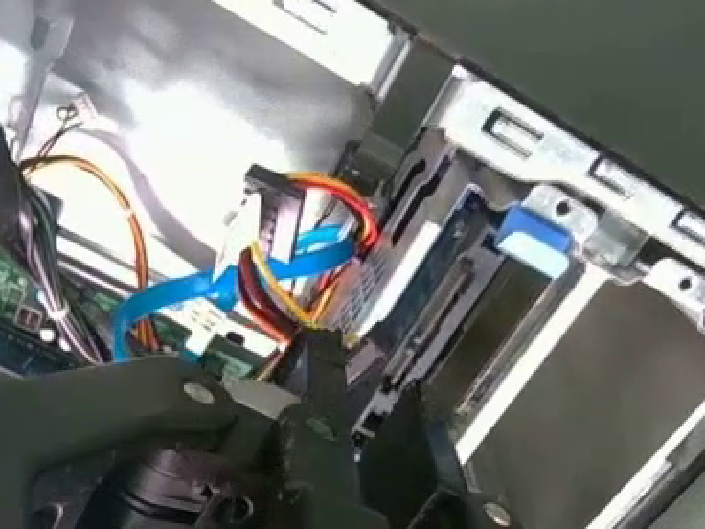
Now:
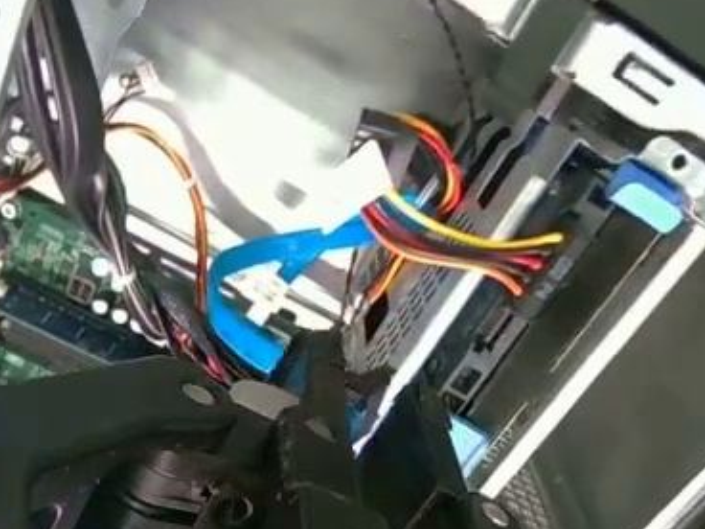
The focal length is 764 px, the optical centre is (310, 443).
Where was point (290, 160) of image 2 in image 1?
[231, 186]
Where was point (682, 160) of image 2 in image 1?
[566, 206]
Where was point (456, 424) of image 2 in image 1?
hidden
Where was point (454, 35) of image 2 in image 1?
hidden
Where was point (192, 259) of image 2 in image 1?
[135, 287]
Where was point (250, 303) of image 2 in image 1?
[188, 333]
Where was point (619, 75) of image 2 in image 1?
[489, 130]
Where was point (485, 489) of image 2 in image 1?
hidden
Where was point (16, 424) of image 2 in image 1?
on the gripper
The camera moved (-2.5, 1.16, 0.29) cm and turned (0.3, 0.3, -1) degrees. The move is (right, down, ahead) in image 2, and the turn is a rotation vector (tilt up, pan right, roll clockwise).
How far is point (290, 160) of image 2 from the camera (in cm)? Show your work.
Match in image 1: (231, 186)
Lens distortion: small
With the camera's turn undone = (231, 186) rotated by (-0.3, -0.3, 1) degrees = (232, 189)
Disparity in x = 232 − 290 = -58 px
Pixels from centre = 232 − 310 = -78 px
Depth = (focal length × move right − pixels from centre × move ahead) ÷ disparity = (764 × (-2.5) − (-78) × 0.29) ÷ (-58) = (-1910 − (-22.62)) ÷ (-58) = -1887.38 ÷ (-58) = 32.5 cm
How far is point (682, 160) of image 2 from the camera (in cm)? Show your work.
Match in image 1: (566, 206)
Lens distortion: small
With the camera's turn undone = (566, 206) rotated by (-0.3, -0.3, 1) degrees = (565, 215)
Disparity in x = 565 − 682 = -117 px
Pixels from centre = 565 − 310 = 255 px
Depth = (focal length × move right − pixels from centre × move ahead) ÷ disparity = (764 × (-2.5) − 255 × 0.29) ÷ (-117) = (-1910 − 73.95) ÷ (-117) = -1983.95 ÷ (-117) = 17.0 cm
